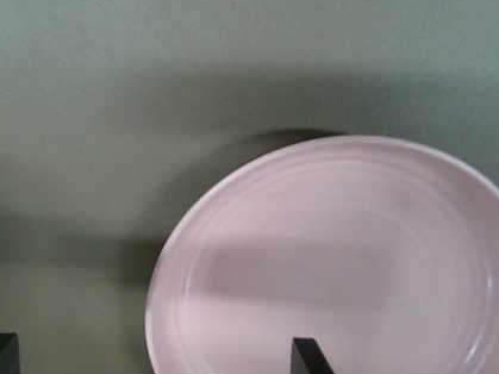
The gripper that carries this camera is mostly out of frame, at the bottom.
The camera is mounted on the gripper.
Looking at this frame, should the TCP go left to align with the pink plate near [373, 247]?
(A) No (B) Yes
A

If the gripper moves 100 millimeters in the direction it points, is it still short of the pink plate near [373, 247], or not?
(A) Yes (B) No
B

